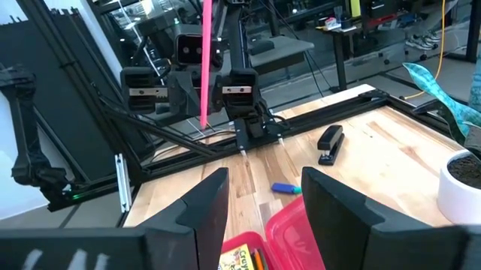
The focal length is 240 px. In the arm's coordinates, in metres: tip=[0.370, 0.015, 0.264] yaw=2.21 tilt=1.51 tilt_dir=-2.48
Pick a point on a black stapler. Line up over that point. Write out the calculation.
Black stapler: at (329, 142)
Where the gripper would land: below the picture
Offset right in the picture ≈ 0.111 m
Offset up in the picture ≈ 0.369 m
Picture right, in the arm's axes = (cos(yaw), sin(yaw)) = (cos(2.21), sin(2.21)) = (-0.597, 0.803)
Picture up, in the arm's axes = (-sin(yaw), cos(yaw)) = (-0.803, -0.597)
Move = offset right * picture right + offset up * picture up = 0.111 * (-0.597, 0.803) + 0.369 * (-0.803, -0.597) = (-0.363, -0.131) m
Target = tip + move = (0.370, 0.015) + (-0.363, -0.131) = (0.007, -0.116) m
Length of the move = sqrt((-0.363)^2 + (-0.131)^2) = 0.386 m
Lined up already (within 0.02 m)? 0.386 >= 0.02, so no
